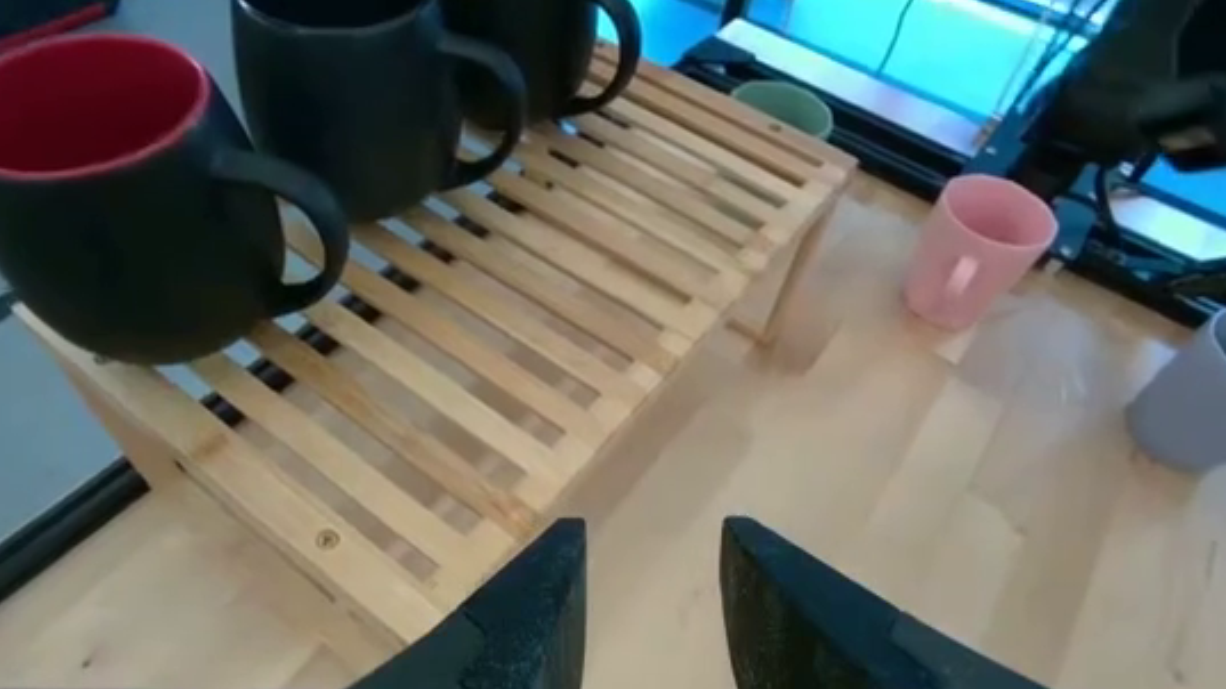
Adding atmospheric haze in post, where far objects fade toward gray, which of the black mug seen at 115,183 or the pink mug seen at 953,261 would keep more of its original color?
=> the black mug
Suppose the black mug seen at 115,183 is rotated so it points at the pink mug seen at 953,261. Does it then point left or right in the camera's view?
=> right
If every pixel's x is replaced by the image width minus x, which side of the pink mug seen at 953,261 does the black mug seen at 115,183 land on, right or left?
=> right
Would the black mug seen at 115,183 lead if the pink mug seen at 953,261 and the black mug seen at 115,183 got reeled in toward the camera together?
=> yes
